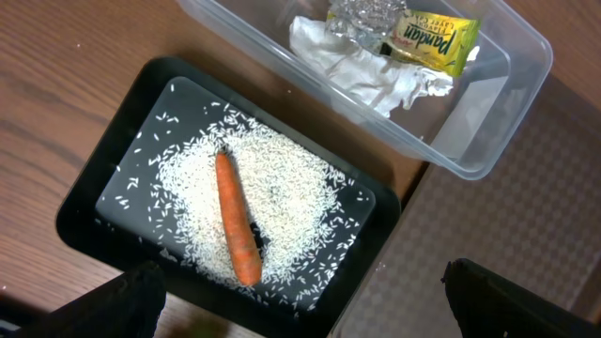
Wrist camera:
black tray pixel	(113,160)
